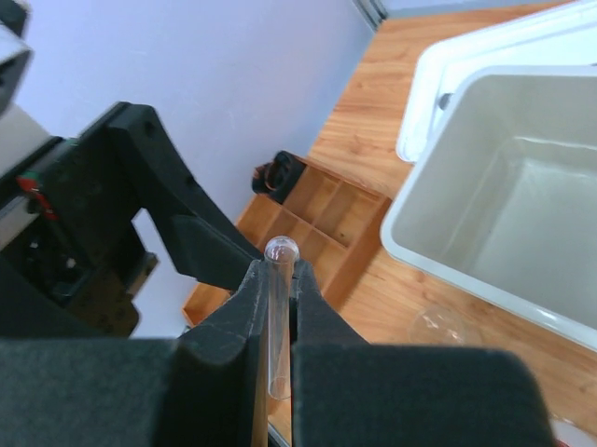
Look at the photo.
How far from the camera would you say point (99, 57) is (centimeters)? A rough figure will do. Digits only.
56
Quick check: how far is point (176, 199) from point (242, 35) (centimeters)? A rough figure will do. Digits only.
57
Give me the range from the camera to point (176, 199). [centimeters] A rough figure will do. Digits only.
19
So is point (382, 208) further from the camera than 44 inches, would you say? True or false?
false
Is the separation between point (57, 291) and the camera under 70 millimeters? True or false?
false
